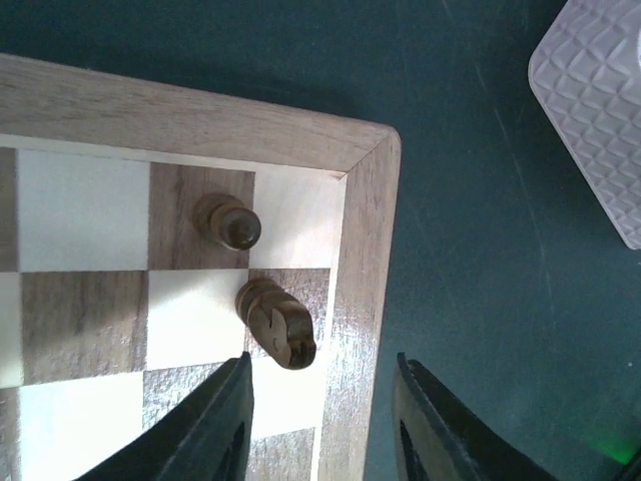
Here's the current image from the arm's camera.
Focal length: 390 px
> How much more forward travel do the fingers need to be level with the checkered wooden board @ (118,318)? Answer in a sentence.
The gripper's remaining advance to be level with the checkered wooden board is 1.8 centimetres.
> How much more forward travel do the fingers need to be level with the small dark brown wooden chessman @ (278,321)? Answer in a sentence.
The gripper's remaining advance to be level with the small dark brown wooden chessman @ (278,321) is 1.0 centimetres.
> Which way should the end effector shift to line up with the checkered wooden board, left or right? Answer in a sentence.
To grasp the checkered wooden board, the jaws have to slide left.
> The small dark brown wooden chessman @ (278,321) — how much sideways and how much up or down to line up? Answer in a sentence.
The sideways and vertical offset from the gripper's axis to the small dark brown wooden chessman @ (278,321) is 1.2 centimetres left and 1.0 centimetres up.
